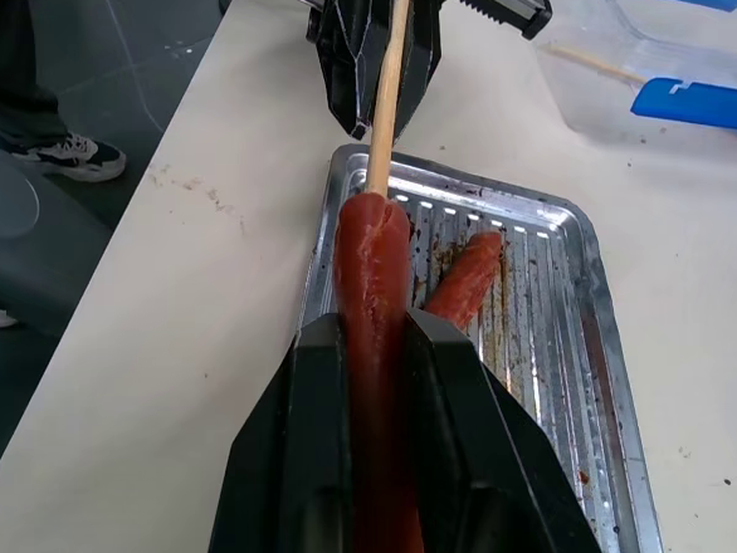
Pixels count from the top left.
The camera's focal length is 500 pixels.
which one closer to camera, the surface at <371, 18> or the surface at <194, 88>?
A: the surface at <371, 18>
B: the surface at <194, 88>
Answer: A: the surface at <371, 18>
Compare the surface at <447, 184> with the surface at <177, 464>: which one is closer to the camera?
A: the surface at <447, 184>
B: the surface at <177, 464>
Answer: B: the surface at <177, 464>
What distance separates the surface at <620, 518> from the surface at <447, 184>?
A: 1.632m
B: 0.742m
C: 0.338m
D: 0.154m
Answer: D: 0.154m
The surface at <478, 174> and the surface at <620, 518>: which is further from the camera?
A: the surface at <620, 518>
B: the surface at <478, 174>
Answer: B: the surface at <478, 174>
Please tell me the depth of the surface at <330, 422> as seen from the camera.
A: 0.040m
B: 0.096m
C: 0.062m
D: 0.026m
Answer: C: 0.062m
